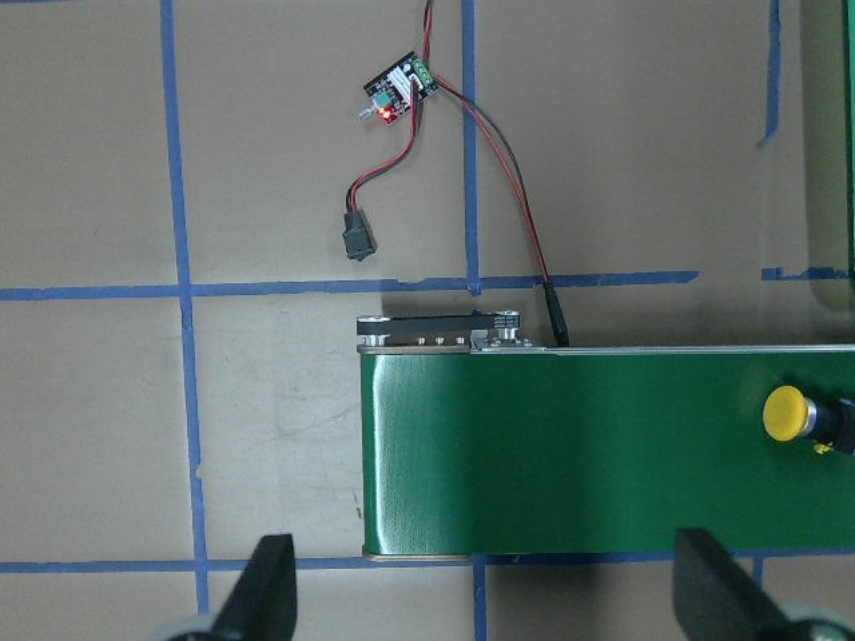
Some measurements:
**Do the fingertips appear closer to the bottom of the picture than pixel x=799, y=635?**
nope

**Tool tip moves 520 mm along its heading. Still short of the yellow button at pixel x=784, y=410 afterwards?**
nope

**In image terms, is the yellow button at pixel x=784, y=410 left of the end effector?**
nope

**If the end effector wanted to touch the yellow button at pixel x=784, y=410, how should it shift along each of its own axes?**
right: 234 mm; down: 35 mm; forward: 275 mm

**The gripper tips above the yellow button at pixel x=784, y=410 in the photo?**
nope

